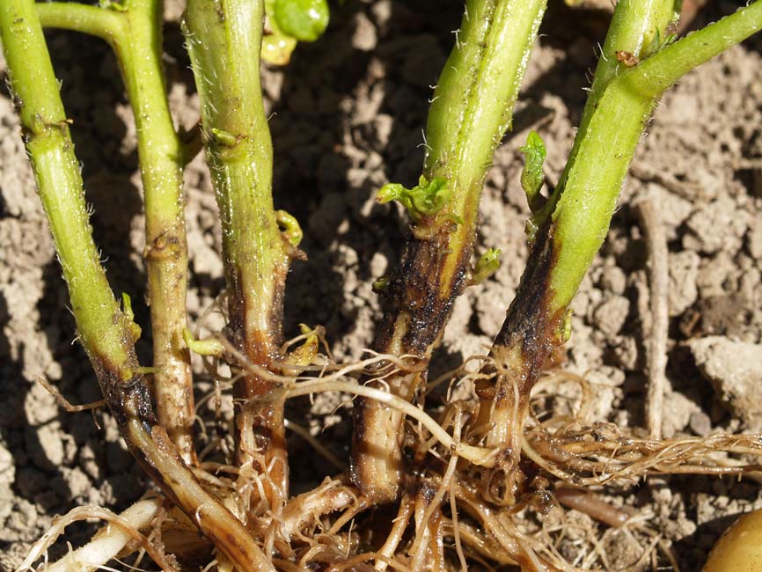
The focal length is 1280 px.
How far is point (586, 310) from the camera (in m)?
0.277
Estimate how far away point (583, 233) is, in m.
0.224
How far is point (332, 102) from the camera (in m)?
0.298
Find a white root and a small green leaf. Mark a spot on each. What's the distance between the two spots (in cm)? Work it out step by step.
White root: at (403, 407), depth ≈ 22.8 cm
Small green leaf: at (533, 170), depth ≈ 22.5 cm
Offset across the image ≈ 4.8 cm
Depth offset = 22.8 - 22.5 = 0.3 cm
Straight-line distance = √(offset across the image² + depth offset²) = √(4.8² + 0.3²) = 4.8 cm
